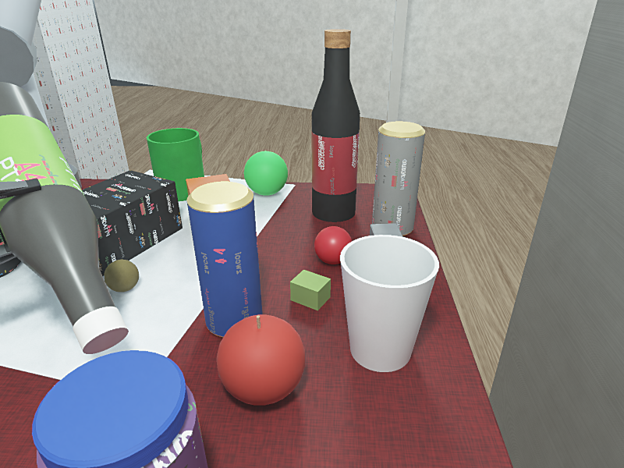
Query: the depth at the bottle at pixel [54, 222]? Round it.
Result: Its depth is about 31 centimetres.
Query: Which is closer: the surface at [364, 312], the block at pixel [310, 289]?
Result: The surface at [364, 312] is closer.
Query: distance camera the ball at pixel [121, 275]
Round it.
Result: Estimated at 45 centimetres.
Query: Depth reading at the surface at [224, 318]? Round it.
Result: Somewhere near 39 centimetres.
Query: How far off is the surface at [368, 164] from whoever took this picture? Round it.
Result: About 284 centimetres from the camera.
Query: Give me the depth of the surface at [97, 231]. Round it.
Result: Approximately 34 centimetres.
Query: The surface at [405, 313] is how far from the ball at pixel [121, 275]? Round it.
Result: Estimated: 28 centimetres.
